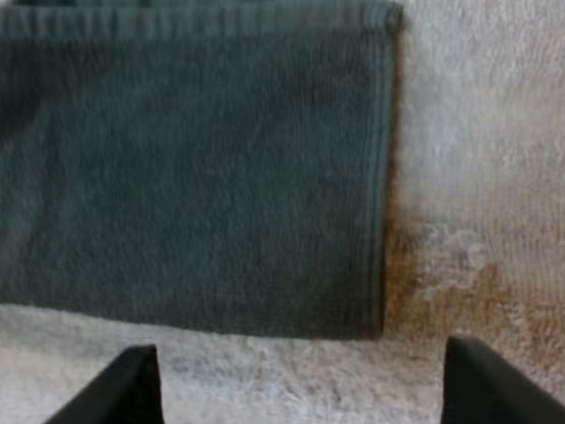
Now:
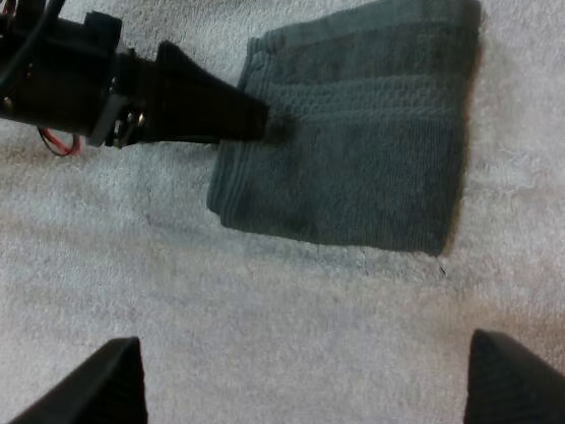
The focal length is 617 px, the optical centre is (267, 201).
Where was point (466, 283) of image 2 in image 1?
[373, 420]
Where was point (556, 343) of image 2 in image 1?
out of view
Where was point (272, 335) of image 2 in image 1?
out of view
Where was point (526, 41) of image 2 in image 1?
[466, 47]
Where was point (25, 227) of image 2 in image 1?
out of view
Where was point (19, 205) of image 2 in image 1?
out of view
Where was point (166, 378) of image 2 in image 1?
out of view
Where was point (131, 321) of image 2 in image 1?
out of view
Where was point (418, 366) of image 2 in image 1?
out of view
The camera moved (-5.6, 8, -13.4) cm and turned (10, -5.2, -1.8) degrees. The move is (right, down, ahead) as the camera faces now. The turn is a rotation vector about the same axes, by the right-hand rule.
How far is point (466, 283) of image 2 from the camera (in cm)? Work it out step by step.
Match in image 1: (373, 420)
Lens distortion: small
With the camera's turn undone = (373, 420) rotated by (-10, 5.2, 1.8) degrees = (434, 562)
Parallax in y = 562 - 283 = 279 px
Pixels from centre = 562 - 201 = 361 px
Depth = (focal length × move down - pixels from centre × move ahead) / parallax = (617 × 8 - 361 × (-13.4)) / 279 = (4936 - (-4837.4)) / 279 = 9773.4 / 279 = 35.0 cm
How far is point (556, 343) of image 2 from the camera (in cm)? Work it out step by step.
Match in image 1: out of view, so can't triangulate
Estimated depth ≈ 33.2 cm
